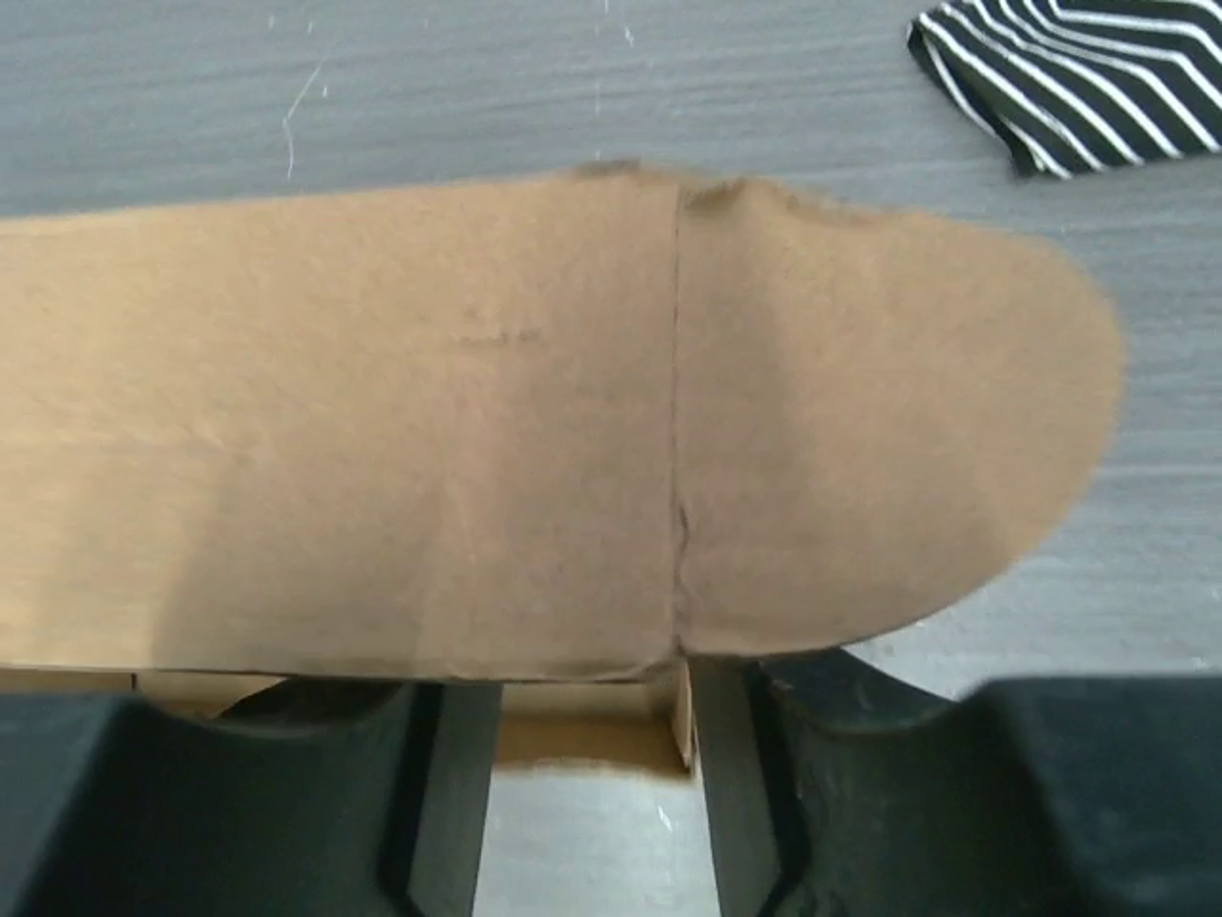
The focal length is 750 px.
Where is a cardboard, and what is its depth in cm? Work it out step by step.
Position in the image: (583, 425)
Edges: (560, 174), (560, 679)
Size in the image = 679 - 174 = 505 px
Actual size: about 6.5 cm
Distance = focal length * actual size / size in the image = 750 * 6.5 / 505 = 9.7 cm
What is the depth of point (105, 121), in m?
0.37
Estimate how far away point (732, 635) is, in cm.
8.4
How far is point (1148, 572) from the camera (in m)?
0.28
